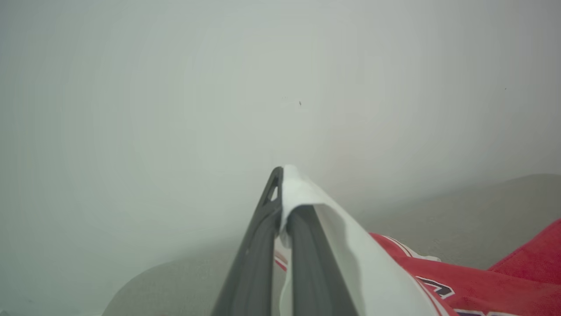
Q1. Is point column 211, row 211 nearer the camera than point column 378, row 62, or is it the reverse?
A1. point column 378, row 62

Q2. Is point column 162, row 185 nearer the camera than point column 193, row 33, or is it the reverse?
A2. point column 193, row 33

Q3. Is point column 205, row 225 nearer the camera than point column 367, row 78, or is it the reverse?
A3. point column 367, row 78

